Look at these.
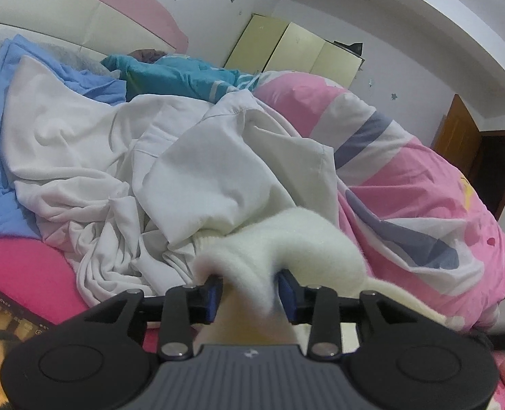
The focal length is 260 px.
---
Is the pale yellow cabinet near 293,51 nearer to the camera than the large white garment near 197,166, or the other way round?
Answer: The large white garment.
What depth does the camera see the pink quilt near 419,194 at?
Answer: 34.5 cm.
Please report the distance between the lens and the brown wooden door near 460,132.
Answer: 179.5 cm.
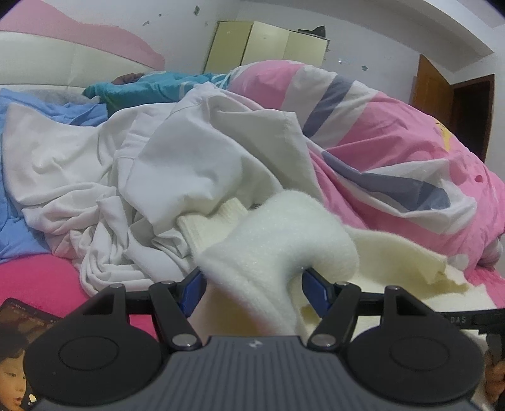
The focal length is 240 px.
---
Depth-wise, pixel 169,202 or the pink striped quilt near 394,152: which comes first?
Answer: Pixel 169,202.
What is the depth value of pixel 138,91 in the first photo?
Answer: 36.8 cm.
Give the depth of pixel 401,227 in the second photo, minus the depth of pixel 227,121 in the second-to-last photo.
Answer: 4.8 cm.
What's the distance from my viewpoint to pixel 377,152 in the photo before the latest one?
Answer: 37.5 cm.
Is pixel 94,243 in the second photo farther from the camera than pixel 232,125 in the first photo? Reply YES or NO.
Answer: NO.
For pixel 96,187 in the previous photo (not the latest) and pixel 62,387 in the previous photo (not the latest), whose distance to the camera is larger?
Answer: Pixel 96,187 in the previous photo (not the latest).
